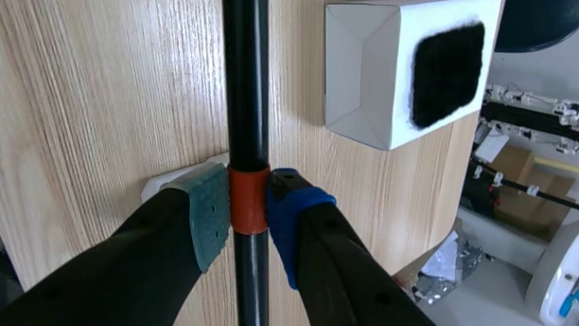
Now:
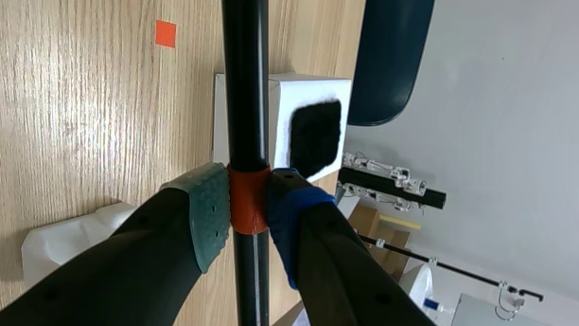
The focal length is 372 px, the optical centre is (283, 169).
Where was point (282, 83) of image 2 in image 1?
[403, 9]
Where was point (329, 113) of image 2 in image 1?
[467, 41]
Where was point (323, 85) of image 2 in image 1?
[460, 6]
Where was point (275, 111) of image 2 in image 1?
[394, 44]
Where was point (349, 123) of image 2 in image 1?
[497, 50]
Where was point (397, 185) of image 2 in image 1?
[563, 122]
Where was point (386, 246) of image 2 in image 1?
[540, 194]
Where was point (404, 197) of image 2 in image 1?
[571, 137]
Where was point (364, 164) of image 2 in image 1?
[518, 98]
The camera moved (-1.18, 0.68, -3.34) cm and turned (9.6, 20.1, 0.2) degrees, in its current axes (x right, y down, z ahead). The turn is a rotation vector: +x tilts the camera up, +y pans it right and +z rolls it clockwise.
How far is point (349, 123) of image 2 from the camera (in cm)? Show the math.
In image 1: (497, 50)
Lens distortion: small
With the camera's turn undone = (497, 50) rotated by (-9.6, -20.1, -0.2) degrees = (343, 126)
Parallax in x = 343 - 349 = -6 px, too small to triangulate
Estimated depth ≈ 67.2 cm
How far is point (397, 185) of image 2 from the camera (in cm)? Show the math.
In image 1: (563, 122)
Lens distortion: too large to triangulate
Estimated depth ≈ 178.5 cm
